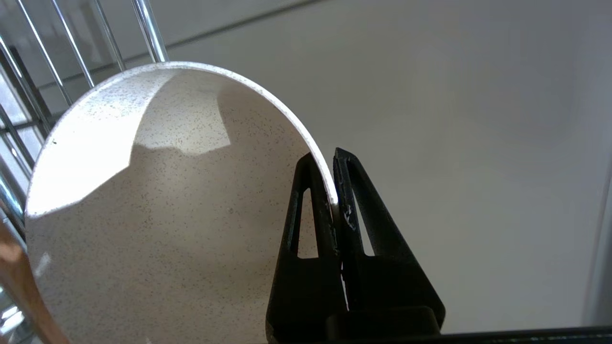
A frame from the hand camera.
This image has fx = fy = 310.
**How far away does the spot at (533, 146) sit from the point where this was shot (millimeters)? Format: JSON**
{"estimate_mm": 168}

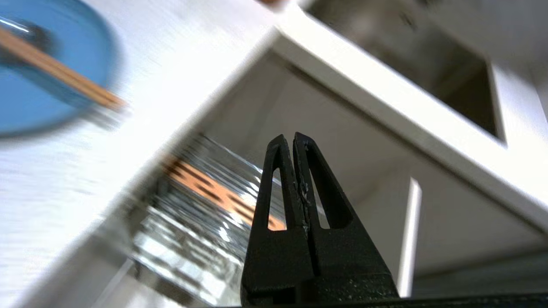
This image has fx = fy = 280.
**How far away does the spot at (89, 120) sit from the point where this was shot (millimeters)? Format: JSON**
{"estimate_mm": 281}

